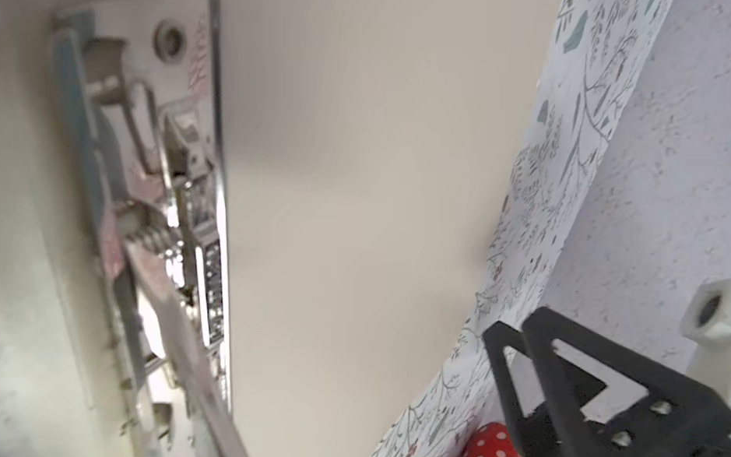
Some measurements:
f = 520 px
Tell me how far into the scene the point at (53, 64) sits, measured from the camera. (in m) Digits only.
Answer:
0.069
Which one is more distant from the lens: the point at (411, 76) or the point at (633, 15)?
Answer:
point at (633, 15)
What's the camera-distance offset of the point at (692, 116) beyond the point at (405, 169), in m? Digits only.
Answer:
0.409
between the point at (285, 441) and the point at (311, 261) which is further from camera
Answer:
point at (285, 441)
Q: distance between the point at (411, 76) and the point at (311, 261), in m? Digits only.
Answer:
0.056
